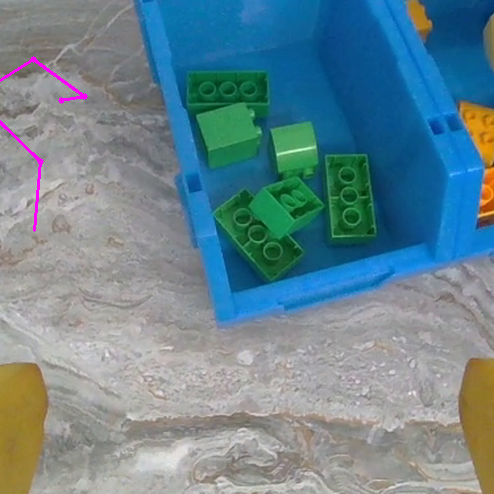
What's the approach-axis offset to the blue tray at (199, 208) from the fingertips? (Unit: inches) 6.9 inches
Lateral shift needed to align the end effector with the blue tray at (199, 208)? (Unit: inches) left by 1.0 inches
